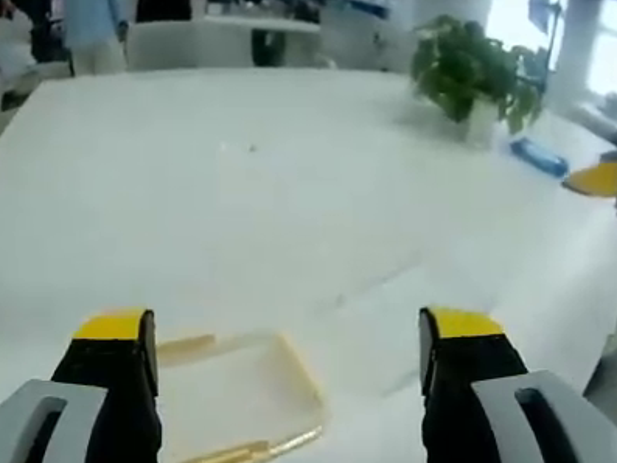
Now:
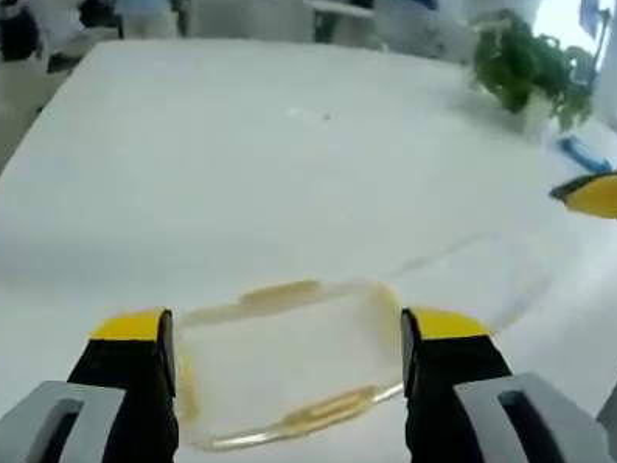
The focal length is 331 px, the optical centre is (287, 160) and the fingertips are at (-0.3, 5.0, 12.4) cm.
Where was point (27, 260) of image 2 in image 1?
out of view
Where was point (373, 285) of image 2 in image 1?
[276, 334]
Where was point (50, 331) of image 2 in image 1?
[9, 374]
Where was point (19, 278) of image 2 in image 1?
out of view
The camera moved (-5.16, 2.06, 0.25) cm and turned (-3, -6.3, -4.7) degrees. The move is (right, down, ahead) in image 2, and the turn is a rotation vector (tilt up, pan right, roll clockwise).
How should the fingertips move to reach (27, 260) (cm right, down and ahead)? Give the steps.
In image 1: out of view, so can't triangulate
Depth ~ 22.5 cm
Right of the camera ~ -24.1 cm
Down from the camera ~ 9.2 cm
From the fingertips = (right, down, depth) - fingertips = (-24.1, 9.2, 22.5) - (-0.3, 5.0, 12.4) = (-23.8, 4.2, 10.1) cm
Between the fingers? no
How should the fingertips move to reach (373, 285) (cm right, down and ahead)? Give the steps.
In image 1: (276, 334)
Lens distortion: too large to triangulate
Depth ~ 27.2 cm
Right of the camera ~ 7.7 cm
Down from the camera ~ 11.1 cm
From the fingertips = (right, down, depth) - fingertips = (7.7, 11.1, 27.2) - (-0.3, 5.0, 12.4) = (8.0, 6.1, 14.8) cm
Between the fingers? no
